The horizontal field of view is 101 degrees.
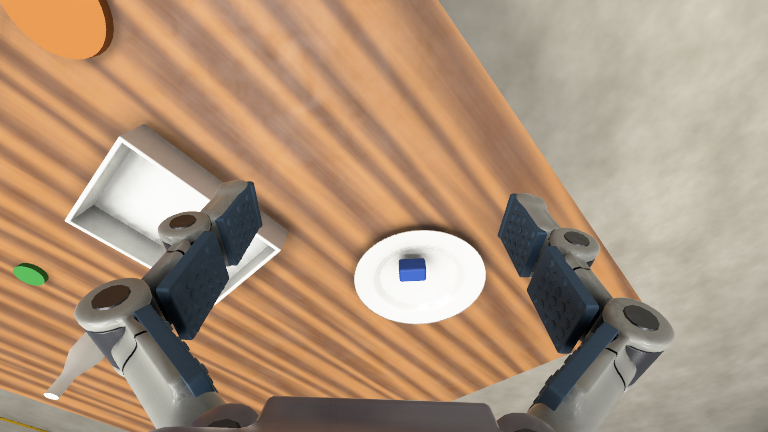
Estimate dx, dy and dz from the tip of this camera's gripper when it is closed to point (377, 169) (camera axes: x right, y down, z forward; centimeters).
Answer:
(-0.8, -5.7, 27.8)

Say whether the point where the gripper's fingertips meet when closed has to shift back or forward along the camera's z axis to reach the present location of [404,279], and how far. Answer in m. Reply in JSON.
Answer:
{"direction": "forward", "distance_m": 0.332}

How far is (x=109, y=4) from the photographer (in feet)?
1.044

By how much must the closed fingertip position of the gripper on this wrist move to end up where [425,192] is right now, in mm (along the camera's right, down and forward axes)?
(58, -29, 297)

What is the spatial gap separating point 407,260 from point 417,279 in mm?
31

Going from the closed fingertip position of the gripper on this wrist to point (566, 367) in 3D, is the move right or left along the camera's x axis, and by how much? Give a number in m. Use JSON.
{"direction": "right", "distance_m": 0.041}

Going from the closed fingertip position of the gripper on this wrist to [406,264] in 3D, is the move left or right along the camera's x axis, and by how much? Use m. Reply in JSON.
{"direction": "right", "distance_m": 0.034}

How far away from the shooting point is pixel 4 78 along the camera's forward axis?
0.358 m

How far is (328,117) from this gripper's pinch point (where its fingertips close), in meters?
0.274

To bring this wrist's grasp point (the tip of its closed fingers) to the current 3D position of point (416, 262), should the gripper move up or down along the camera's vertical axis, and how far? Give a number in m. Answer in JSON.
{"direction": "down", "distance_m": 0.072}

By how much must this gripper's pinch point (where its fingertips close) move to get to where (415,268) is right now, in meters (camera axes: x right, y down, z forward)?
(0.046, 0.079, 0.323)

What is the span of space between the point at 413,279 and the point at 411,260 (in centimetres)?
2.8

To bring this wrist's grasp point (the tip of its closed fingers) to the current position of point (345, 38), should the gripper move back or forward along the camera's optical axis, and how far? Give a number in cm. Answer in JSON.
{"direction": "forward", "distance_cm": 19.3}

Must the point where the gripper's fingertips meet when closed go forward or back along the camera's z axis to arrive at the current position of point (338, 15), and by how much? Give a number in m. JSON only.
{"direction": "forward", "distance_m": 0.182}

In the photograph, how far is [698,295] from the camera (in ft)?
5.876

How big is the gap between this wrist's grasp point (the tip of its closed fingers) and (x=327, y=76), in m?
0.270

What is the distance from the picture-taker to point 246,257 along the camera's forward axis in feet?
1.641

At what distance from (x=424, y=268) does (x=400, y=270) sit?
35 mm

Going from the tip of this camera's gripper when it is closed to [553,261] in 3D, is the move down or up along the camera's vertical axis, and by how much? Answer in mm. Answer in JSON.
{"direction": "down", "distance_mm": 18}

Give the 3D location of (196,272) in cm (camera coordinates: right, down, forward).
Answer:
(-5.6, 1.7, 9.5)
